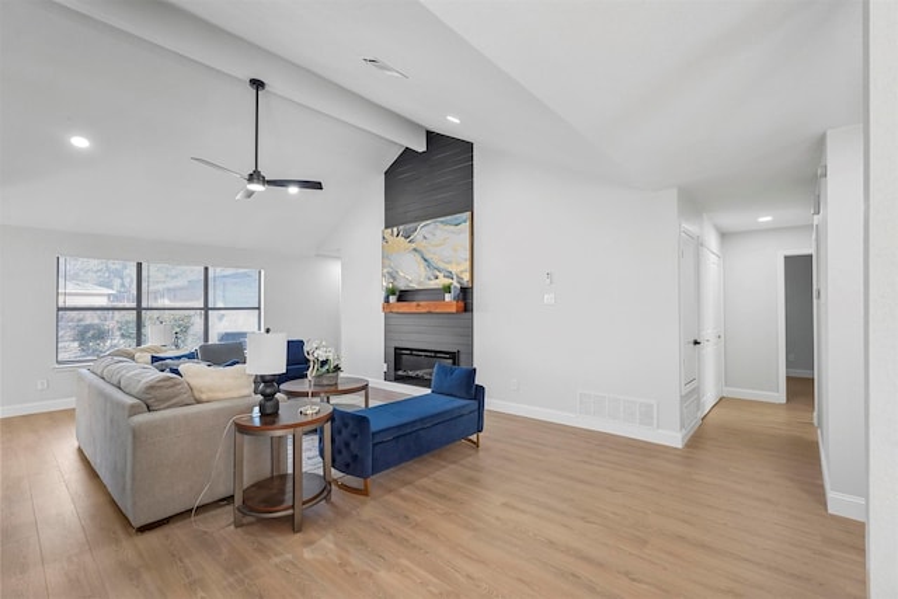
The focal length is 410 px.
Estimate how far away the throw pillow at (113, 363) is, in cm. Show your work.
Edges: (89, 369), (135, 363)
Real size ≈ 41.3 cm
Apparent size = √((135 − 89)² + (369 − 363)²) = 46 px
Distance from the camera = focal length × real size / apparent size = 410 × 41.3 / 46 = 368.1 cm
